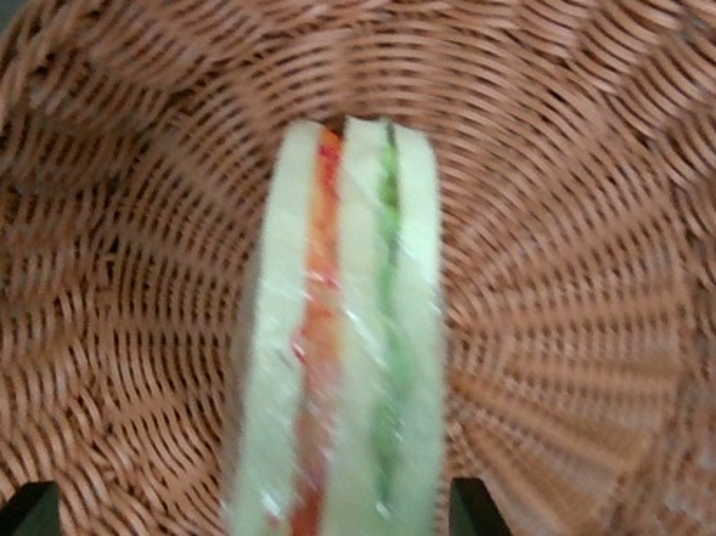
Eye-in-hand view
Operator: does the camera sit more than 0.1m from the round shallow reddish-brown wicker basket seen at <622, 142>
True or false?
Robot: true
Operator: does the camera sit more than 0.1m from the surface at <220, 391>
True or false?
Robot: true
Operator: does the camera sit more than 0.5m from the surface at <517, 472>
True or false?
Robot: false
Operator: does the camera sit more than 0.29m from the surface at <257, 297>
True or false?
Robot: false
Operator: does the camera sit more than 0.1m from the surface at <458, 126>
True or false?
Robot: true
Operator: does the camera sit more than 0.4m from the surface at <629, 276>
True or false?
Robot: false
